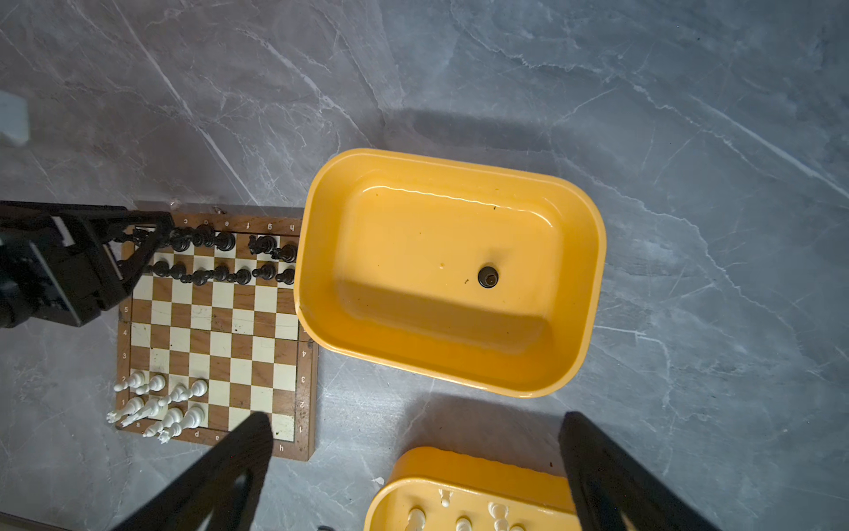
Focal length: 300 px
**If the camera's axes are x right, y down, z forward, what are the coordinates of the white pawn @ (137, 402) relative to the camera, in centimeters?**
(-31.3, 15.4, 33.6)

